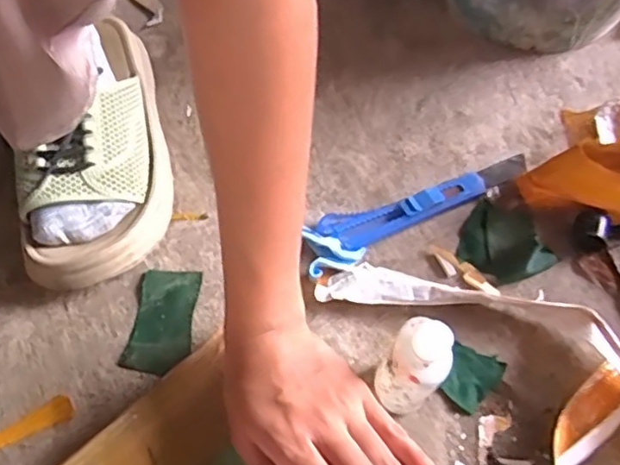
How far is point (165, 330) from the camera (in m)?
0.423
